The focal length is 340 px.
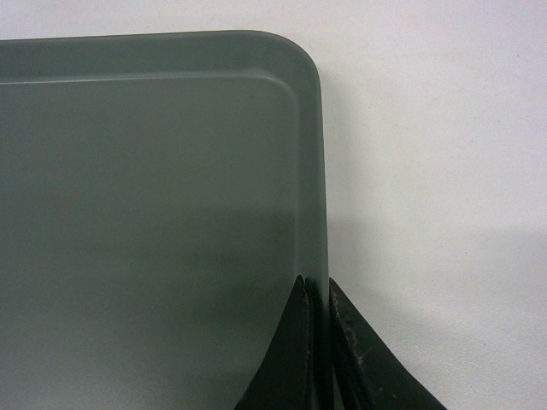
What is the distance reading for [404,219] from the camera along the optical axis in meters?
0.125

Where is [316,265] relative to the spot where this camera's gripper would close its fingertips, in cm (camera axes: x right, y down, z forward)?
(0.2, -0.7, 0.2)

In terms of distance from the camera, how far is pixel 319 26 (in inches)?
7.14

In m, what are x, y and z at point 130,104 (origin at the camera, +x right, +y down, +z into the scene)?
(-0.066, -0.048, 0.151)

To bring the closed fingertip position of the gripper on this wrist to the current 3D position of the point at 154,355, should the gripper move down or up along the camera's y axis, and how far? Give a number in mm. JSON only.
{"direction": "down", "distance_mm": 19}

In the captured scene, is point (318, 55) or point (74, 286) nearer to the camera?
point (74, 286)

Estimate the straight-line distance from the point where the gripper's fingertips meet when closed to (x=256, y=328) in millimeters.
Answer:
20

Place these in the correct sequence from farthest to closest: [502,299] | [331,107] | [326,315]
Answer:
[331,107], [502,299], [326,315]

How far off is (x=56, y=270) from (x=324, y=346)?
89mm

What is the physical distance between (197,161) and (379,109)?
84 millimetres

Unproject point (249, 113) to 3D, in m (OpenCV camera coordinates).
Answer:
(-0.013, -0.041, 0.143)

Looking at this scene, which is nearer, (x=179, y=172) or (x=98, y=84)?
(x=179, y=172)

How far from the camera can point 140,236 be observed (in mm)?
117

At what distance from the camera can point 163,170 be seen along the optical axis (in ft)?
0.426

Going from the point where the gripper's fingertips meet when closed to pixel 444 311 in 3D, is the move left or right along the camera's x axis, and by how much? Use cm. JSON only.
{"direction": "right", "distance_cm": 4.3}

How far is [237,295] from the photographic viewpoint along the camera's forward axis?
10.6 cm

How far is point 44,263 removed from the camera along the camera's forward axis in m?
0.113

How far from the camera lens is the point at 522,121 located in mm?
149

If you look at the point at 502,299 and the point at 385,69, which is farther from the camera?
the point at 385,69

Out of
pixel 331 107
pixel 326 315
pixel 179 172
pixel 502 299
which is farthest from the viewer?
pixel 331 107

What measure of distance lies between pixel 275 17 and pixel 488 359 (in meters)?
0.186

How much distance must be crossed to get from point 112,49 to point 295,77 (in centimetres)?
8.9

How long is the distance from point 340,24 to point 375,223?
0.118 m

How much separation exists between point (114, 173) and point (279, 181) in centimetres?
6.4

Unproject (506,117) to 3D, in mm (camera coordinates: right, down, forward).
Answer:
(100, -41, 150)

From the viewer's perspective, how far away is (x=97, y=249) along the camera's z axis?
0.115 meters

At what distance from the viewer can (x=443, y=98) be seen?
6.09 inches
